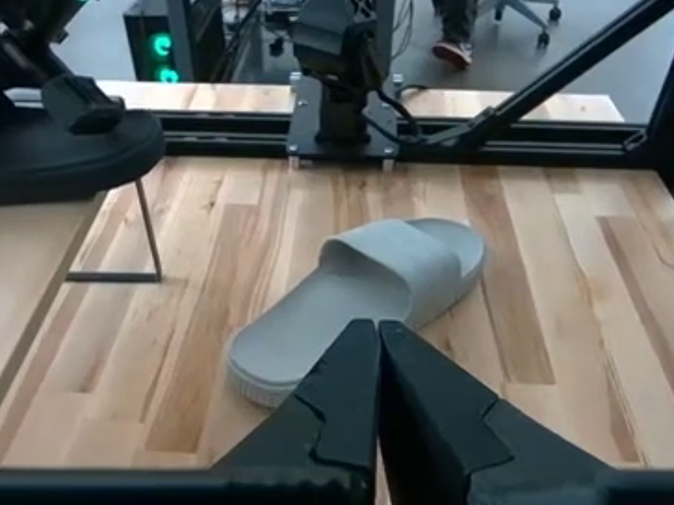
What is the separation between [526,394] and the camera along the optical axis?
1.546 feet

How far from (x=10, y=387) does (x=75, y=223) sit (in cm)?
11.9

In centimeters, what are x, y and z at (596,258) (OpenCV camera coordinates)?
(25.5, 0.6, 59.2)

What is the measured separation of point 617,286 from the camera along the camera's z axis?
0.563 metres

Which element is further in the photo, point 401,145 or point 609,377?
point 401,145

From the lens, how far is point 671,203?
663 mm

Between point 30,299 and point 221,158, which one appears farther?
point 221,158

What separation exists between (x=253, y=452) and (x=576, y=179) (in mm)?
703

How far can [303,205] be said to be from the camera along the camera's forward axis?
2.142ft

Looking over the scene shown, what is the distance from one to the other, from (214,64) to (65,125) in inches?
77.78

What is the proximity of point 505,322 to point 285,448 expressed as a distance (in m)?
0.490

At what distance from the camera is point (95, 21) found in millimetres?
3235

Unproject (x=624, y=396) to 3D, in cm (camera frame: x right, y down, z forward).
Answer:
(22.5, 11.2, 47.1)

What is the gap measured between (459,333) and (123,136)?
1.020 ft

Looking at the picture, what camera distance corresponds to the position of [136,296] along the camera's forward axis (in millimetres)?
545

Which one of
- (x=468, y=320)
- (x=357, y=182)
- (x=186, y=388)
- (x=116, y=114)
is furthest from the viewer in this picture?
(x=357, y=182)

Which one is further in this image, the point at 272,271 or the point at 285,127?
the point at 285,127

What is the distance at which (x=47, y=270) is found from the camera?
35.2 centimetres

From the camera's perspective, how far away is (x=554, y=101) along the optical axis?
0.817 metres

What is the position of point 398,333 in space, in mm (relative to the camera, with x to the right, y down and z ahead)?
(10, 13, 99)

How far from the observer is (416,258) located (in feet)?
1.636

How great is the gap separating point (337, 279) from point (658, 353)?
27.5 cm

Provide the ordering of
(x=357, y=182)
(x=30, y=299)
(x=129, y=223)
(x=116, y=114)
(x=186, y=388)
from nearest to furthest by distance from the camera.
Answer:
(x=30, y=299), (x=116, y=114), (x=186, y=388), (x=129, y=223), (x=357, y=182)
